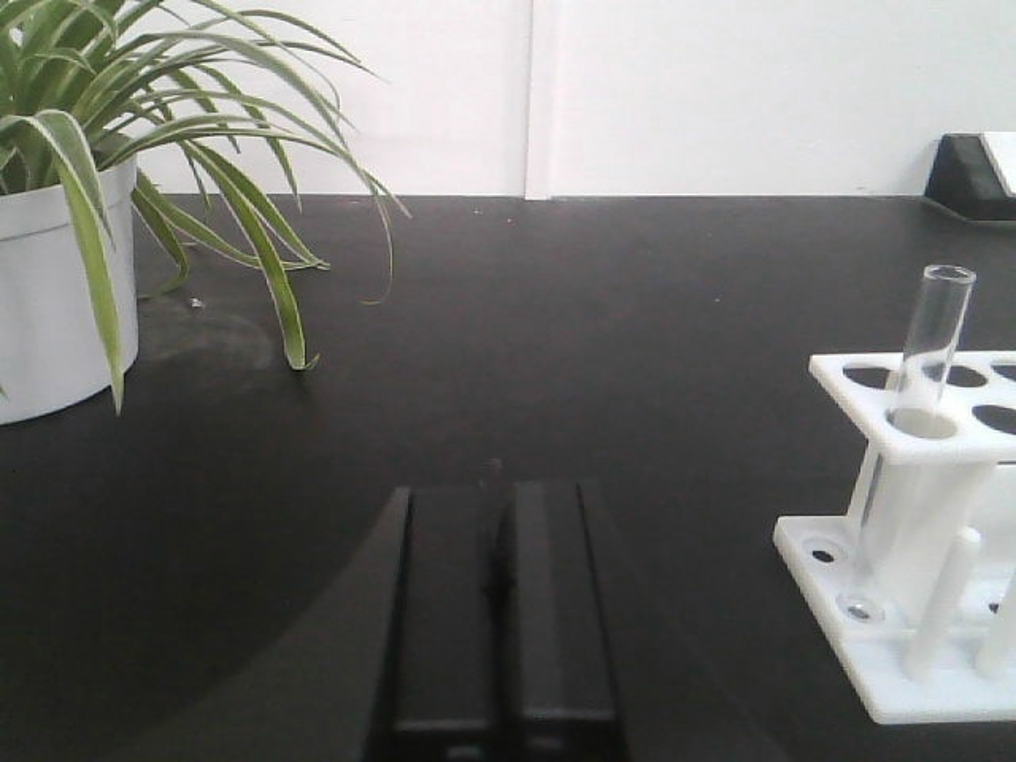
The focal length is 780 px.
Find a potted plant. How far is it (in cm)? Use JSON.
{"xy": [100, 88], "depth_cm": 39.9}
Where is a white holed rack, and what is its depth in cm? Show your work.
Pixel: (932, 659)
Endpoints: (895, 354), (895, 723)
Size in pixels = 723 - 354 = 369 px
Real size ~ 13.8 cm
Distance = focal length * real size / size in pixels = 780 * 13.8 / 369 = 29.2 cm
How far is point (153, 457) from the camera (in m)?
0.408
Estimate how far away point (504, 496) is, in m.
0.109
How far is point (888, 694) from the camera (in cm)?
28.3
